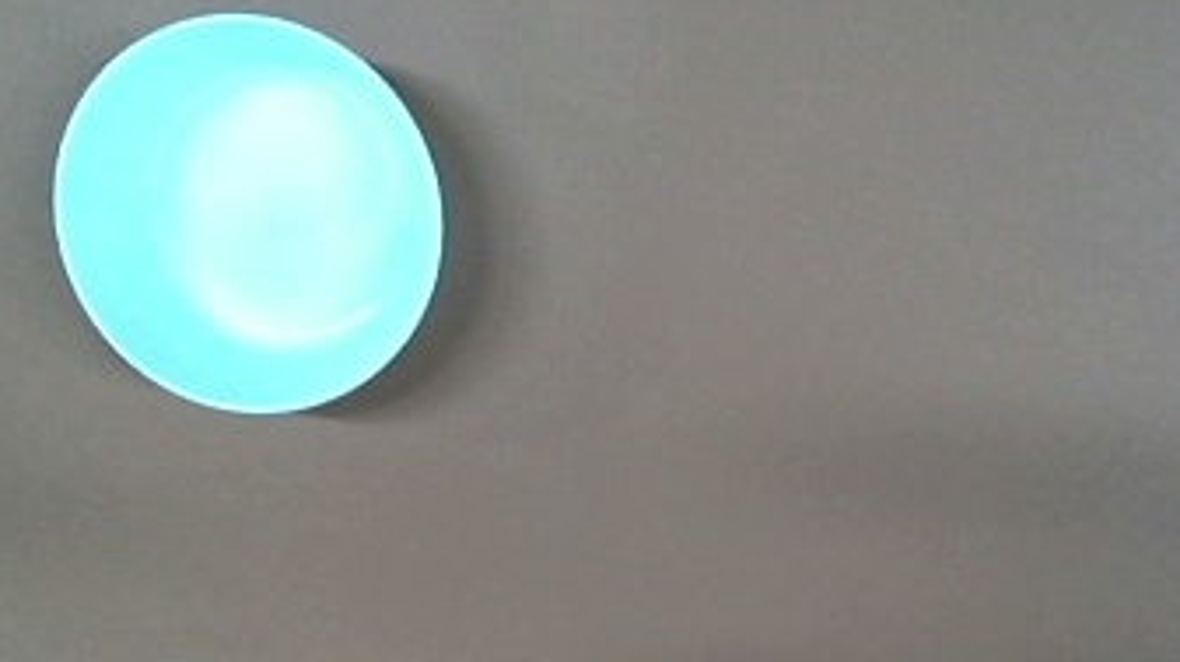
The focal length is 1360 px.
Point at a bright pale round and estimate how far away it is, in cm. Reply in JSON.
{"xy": [243, 180], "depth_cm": 44.5}
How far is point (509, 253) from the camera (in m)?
0.455
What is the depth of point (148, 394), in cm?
47.2
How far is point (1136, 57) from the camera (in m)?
0.431
